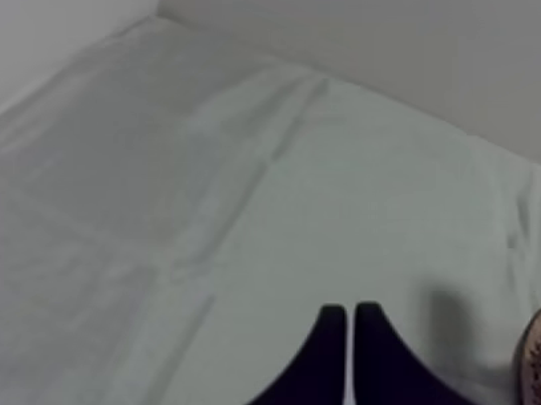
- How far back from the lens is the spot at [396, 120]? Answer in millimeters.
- Around 625 millimeters.
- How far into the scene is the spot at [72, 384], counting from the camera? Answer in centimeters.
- Around 27.7 centimeters.
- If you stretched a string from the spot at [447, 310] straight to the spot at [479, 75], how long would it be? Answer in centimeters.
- Around 36.3 centimeters.
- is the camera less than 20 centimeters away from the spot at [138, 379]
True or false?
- False.
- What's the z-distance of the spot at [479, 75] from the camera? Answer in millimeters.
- Around 616 millimeters.
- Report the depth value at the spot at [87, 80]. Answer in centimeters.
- Around 52.4 centimeters.
